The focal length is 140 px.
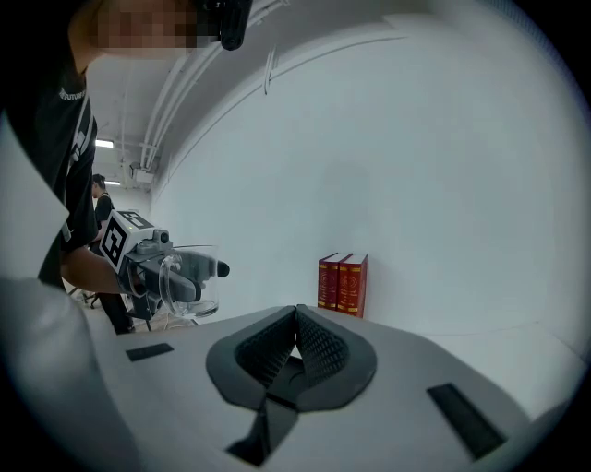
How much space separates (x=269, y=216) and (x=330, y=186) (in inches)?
11.90

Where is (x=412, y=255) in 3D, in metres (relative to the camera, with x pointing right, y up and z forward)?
(0.348, -0.060, 0.346)

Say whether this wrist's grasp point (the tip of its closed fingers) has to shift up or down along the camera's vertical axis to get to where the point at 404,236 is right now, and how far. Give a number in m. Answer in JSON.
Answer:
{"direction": "up", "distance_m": 0.051}

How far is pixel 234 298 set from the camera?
2.646 ft

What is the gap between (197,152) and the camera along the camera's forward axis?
3.703ft

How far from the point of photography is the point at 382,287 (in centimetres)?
39.5

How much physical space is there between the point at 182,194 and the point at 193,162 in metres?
0.42

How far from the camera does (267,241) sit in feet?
2.10

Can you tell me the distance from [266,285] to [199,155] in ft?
4.45

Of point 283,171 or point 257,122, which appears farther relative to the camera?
point 257,122

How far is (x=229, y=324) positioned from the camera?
0.238 ft

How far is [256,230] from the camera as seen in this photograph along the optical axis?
26.61 inches

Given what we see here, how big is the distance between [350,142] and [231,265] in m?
0.87

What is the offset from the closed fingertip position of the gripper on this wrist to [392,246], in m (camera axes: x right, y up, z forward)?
(0.304, 0.020, 0.272)

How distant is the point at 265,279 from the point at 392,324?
0.56 meters

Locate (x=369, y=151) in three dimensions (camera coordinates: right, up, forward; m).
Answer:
(0.249, 0.285, 0.397)

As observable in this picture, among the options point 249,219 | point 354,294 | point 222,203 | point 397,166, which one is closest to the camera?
point 354,294

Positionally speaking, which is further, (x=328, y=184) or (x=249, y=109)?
(x=249, y=109)

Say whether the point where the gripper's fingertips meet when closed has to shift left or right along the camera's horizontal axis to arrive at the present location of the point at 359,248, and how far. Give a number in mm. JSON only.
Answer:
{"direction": "right", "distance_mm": 216}

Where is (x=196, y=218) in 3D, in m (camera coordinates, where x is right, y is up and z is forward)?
(-0.883, 0.149, 1.078)

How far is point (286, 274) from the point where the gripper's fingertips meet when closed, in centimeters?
49.9

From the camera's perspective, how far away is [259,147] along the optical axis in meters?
0.66

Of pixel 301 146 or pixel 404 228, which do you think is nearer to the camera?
pixel 404 228

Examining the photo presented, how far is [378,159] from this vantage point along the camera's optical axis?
386 millimetres

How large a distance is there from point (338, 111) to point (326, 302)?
2.248ft

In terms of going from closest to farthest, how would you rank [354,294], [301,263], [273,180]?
[354,294], [301,263], [273,180]

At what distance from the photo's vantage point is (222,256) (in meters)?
0.85
